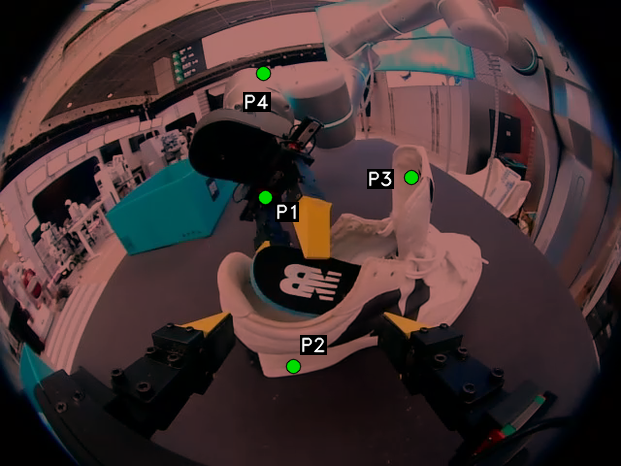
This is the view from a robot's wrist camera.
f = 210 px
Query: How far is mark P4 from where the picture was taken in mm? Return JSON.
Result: {"estimate_mm": 236}
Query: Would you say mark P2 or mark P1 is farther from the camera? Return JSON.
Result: {"estimate": "mark P1"}
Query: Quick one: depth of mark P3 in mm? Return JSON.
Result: {"estimate_mm": 138}
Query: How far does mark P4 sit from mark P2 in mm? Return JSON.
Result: {"estimate_mm": 384}
